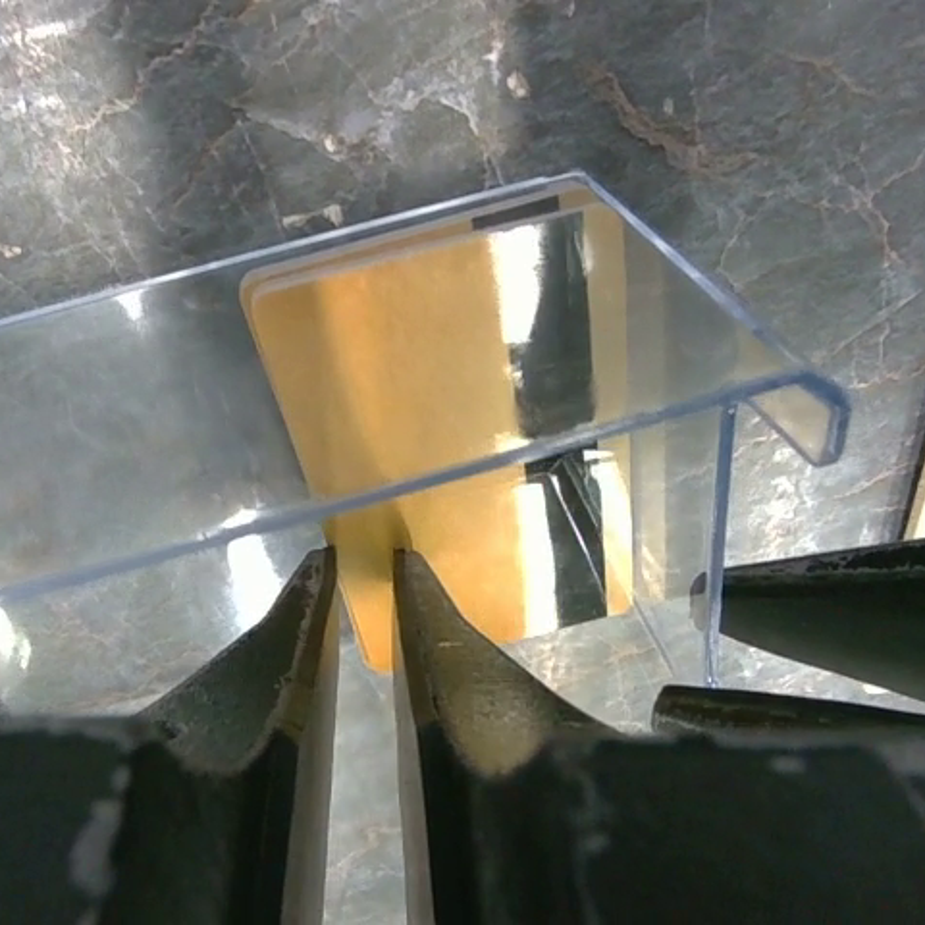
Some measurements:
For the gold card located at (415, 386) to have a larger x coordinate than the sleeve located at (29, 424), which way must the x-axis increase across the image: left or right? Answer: Right.
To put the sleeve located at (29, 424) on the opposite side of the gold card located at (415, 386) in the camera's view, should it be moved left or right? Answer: Right.
